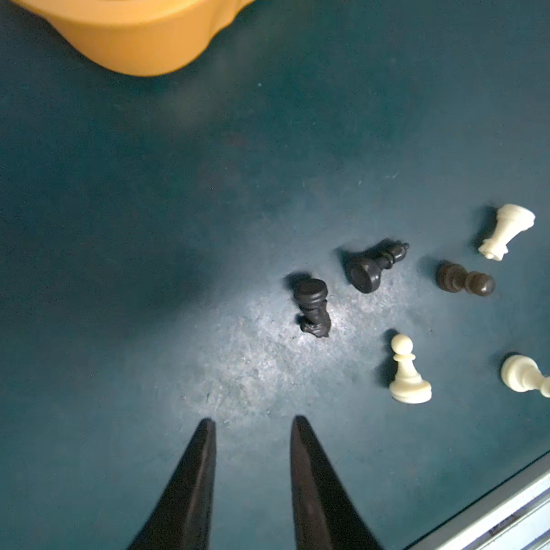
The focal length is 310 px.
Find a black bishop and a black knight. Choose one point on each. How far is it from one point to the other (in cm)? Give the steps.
Black bishop: pixel (373, 266), depth ≈ 15.4 cm
Black knight: pixel (313, 307), depth ≈ 15.5 cm
Difference across the image ≈ 3.5 cm
Depth difference = 15.5 - 15.4 = 0.1 cm
Distance = √(difference across the image² + depth difference²) = √(3.5² + 0.1²) = 3.5 cm
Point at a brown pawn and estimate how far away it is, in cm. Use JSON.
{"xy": [464, 281], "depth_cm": 16.6}
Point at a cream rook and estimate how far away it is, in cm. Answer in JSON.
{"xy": [507, 230], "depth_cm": 17.0}
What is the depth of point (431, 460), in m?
0.191
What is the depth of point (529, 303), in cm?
18.9
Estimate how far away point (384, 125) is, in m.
0.161
